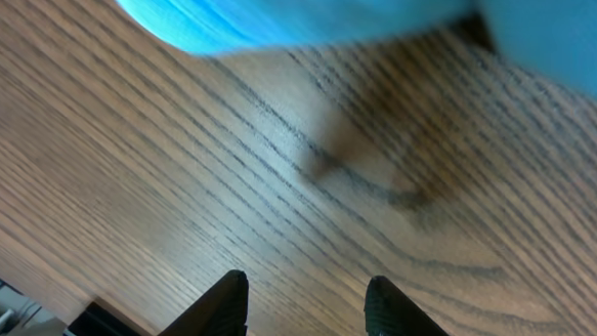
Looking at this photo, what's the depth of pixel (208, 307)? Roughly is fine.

around 7 cm

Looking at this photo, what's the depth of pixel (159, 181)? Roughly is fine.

around 14 cm

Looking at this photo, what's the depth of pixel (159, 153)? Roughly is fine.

around 13 cm

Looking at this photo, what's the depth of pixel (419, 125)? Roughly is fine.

around 9 cm

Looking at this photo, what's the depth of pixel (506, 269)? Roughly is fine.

around 10 cm

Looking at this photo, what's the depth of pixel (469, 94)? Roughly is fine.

around 8 cm

